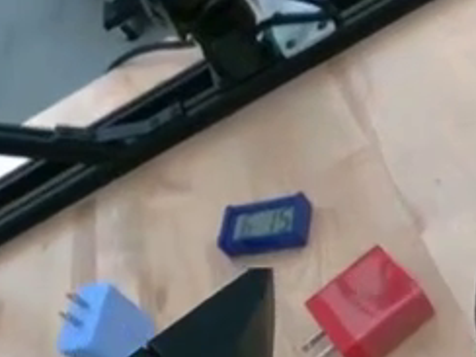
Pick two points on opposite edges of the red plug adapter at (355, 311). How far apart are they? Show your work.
Actual size ~ 5.0 cm
Edges: (330, 281), (388, 352)
Apparent size = sqrt((388 - 330)**2 + (352 - 281)**2) = 92 px
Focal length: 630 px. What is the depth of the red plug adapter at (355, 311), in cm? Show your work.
Depth = focal length * actual size / apparent size = 630 * 5.0 / 92 = 34.2 cm
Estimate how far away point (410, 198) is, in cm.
41.2
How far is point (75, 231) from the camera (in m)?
0.55
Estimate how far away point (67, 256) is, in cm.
52.8
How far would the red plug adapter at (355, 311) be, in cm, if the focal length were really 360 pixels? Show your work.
Depth = focal length * actual size / apparent size = 360 * 5.0 / 92 = 19.6 cm
